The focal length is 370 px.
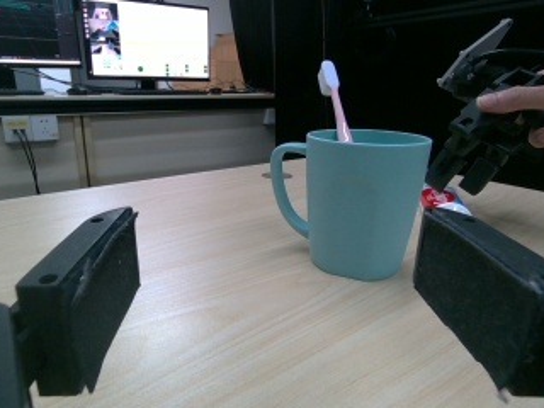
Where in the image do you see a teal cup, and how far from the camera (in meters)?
[362, 204], 0.253 meters

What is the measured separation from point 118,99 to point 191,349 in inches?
41.95

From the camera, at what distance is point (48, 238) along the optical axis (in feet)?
1.052

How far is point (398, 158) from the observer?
0.242 m

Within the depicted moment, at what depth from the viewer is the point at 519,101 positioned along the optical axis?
0.332m

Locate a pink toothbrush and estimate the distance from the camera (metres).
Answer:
(334,96), 0.323 metres

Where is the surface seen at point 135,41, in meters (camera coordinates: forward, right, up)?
(1.607, -0.616, 0.731)

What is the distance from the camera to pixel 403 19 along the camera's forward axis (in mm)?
1324

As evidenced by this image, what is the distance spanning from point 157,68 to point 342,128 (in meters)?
1.612

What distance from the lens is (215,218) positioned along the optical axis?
0.389m

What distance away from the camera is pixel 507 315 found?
7.0 centimetres

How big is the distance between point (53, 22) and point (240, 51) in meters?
0.920

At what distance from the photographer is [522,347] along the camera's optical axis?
66 mm

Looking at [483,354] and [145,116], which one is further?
[145,116]

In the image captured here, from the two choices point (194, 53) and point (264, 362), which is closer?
point (264, 362)

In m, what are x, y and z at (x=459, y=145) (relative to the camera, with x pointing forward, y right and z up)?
(0.363, 0.176, 0.055)

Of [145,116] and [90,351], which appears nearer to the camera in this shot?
[90,351]

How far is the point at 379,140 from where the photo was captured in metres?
0.311

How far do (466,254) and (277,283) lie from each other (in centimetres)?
19.5
